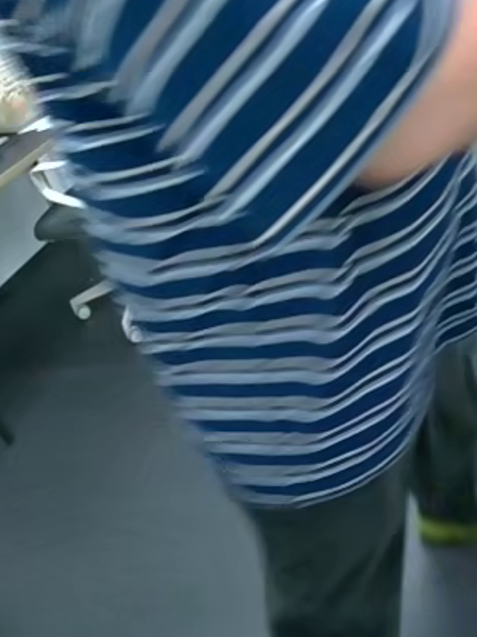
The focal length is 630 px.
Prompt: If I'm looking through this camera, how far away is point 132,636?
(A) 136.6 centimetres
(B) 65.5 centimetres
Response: A

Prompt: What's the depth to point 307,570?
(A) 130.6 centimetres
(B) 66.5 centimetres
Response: B

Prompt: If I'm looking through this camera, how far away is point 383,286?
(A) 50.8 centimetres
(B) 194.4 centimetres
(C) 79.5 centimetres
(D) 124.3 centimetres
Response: A

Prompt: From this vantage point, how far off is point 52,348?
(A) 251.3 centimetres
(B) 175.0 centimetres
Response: A

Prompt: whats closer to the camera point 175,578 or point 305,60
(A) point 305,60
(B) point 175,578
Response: A

